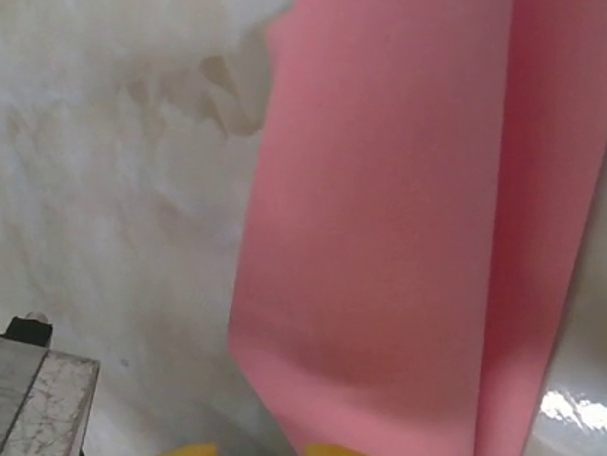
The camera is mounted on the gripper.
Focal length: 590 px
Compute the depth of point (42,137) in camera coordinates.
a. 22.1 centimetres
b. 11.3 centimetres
a
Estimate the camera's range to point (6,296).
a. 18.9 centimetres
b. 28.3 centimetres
b
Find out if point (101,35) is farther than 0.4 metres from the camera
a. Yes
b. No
b
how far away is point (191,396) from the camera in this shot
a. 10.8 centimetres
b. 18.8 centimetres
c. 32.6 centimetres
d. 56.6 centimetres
b
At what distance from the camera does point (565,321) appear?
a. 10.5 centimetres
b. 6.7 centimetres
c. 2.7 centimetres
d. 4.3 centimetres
a
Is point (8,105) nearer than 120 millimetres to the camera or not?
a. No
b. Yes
a
